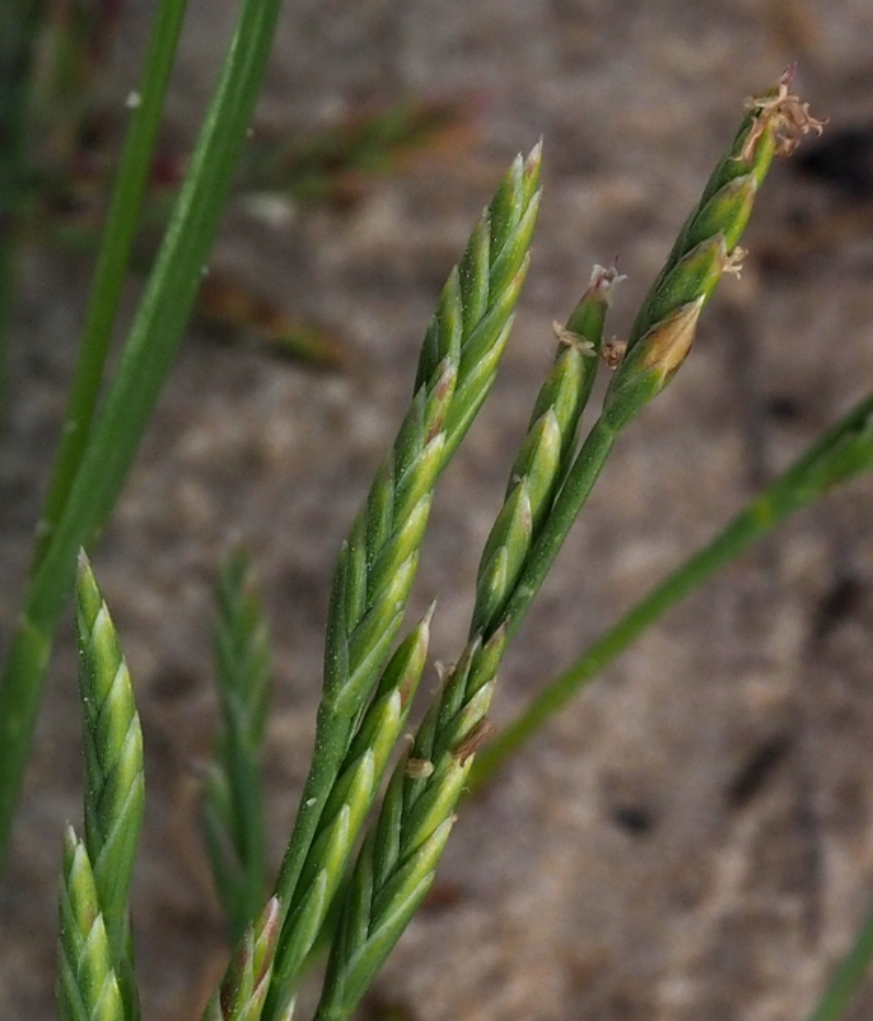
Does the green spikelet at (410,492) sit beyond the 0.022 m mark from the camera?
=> Yes
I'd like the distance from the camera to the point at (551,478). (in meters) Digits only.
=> 0.050
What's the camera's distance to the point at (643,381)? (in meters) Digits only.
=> 0.049
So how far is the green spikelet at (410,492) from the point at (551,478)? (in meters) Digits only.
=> 0.004
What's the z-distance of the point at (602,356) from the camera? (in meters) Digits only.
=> 0.051
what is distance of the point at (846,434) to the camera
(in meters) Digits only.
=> 0.060
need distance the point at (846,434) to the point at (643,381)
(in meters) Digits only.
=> 0.013
